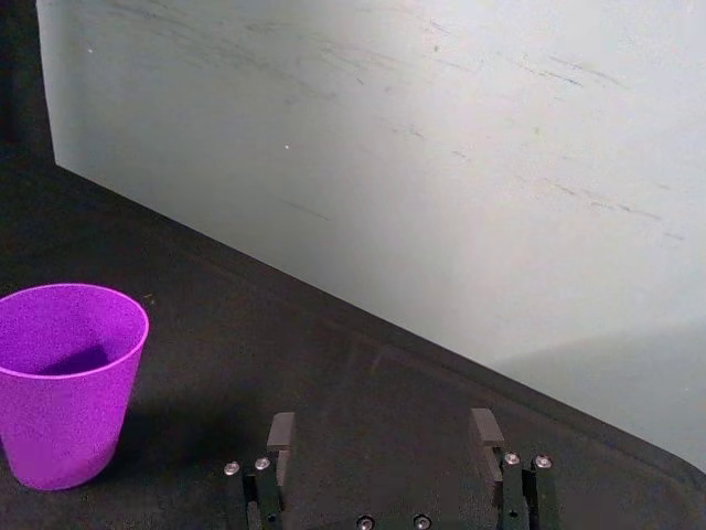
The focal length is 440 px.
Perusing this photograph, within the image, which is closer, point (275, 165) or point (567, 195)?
point (567, 195)

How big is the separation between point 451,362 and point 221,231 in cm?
56.6

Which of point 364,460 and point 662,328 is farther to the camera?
point 662,328

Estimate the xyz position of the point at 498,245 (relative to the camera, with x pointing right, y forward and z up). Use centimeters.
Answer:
(22.5, 66.9, 3.1)

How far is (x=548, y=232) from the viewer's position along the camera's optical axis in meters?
0.64

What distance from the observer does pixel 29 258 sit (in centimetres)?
35.2

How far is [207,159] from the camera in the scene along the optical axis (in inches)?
30.57

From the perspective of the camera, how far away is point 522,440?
35.1cm

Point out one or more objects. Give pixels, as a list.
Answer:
- cup (66,382)

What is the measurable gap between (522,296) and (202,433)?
1.806ft

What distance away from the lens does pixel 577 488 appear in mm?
328

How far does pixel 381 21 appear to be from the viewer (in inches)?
23.95

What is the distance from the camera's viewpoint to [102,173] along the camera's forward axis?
870mm

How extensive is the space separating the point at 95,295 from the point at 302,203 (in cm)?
54.9

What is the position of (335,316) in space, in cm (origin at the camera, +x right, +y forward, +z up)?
(-1.5, 41.4, -4.8)

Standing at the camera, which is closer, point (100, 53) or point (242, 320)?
point (242, 320)

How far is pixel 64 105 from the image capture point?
837mm

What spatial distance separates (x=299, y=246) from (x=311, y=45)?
1.073 ft
